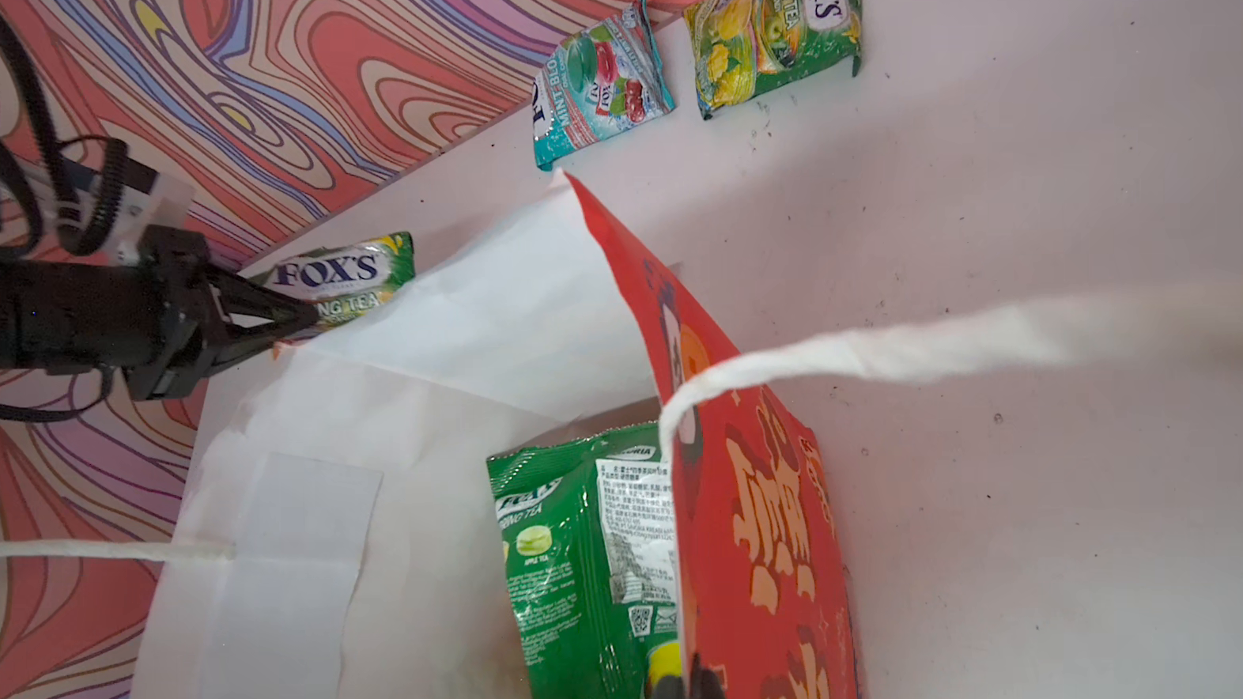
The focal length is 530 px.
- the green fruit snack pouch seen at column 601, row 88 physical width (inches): 5.4
